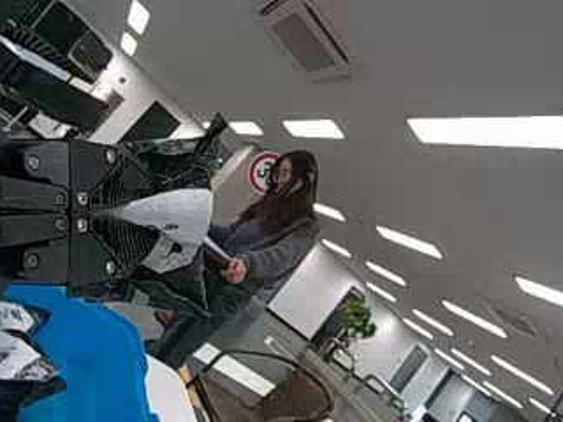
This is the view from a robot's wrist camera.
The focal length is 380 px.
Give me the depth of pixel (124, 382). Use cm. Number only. 47.8
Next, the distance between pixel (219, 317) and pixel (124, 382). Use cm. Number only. 102.8
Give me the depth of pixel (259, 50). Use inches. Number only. 154.6
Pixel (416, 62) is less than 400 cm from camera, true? yes
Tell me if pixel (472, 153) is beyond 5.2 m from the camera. no
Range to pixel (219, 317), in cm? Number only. 148.6
